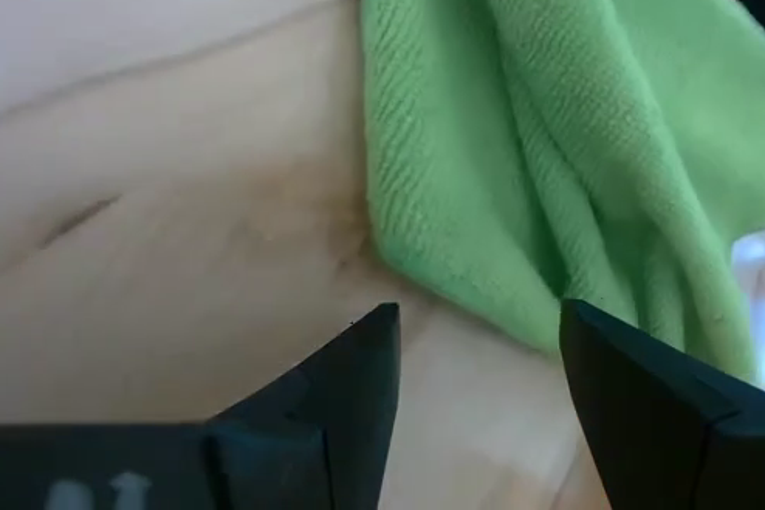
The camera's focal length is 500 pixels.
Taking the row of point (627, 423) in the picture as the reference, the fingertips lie above it.
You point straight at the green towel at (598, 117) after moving 0.032 metres to the right and 0.040 metres up.
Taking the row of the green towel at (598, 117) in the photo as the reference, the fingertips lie below it.
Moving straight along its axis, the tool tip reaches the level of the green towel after 0.033 metres.
